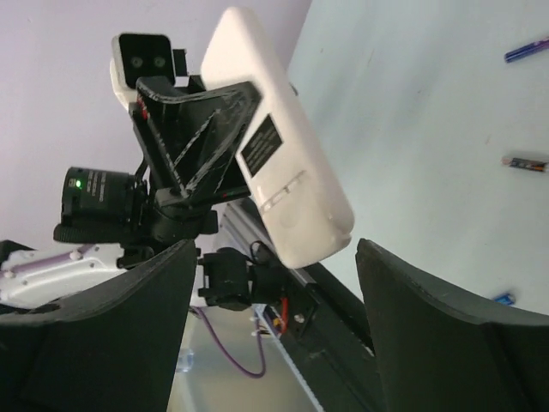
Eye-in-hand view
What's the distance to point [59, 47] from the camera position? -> It's about 57.0 cm away.
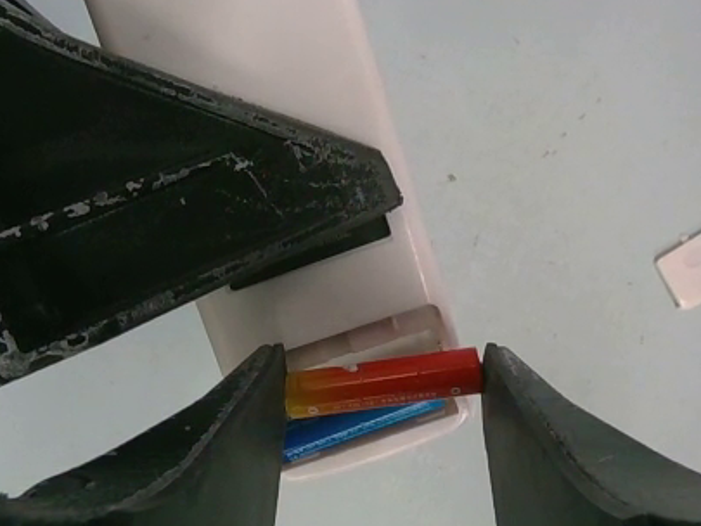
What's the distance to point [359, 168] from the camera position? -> It's about 13.5 cm away.
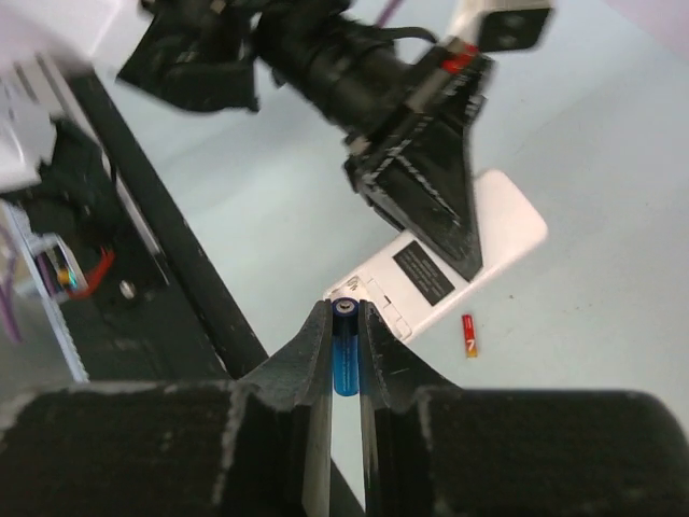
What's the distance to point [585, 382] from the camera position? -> It's about 41.6 cm away.
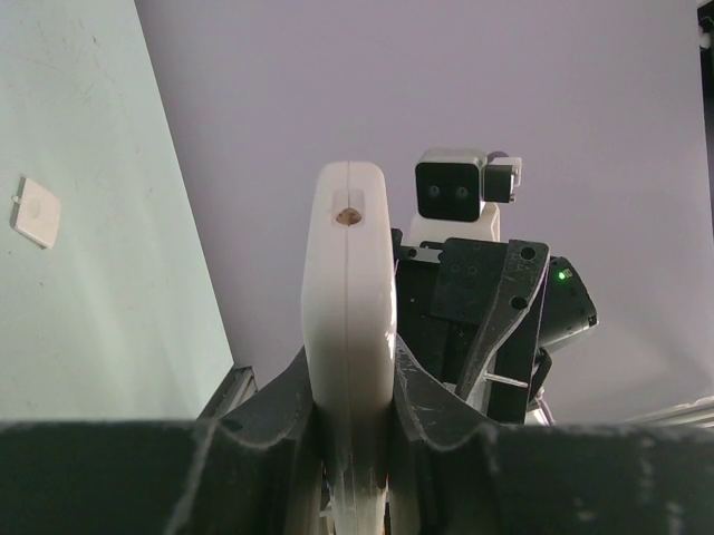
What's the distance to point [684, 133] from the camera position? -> It's about 77.7 cm away.
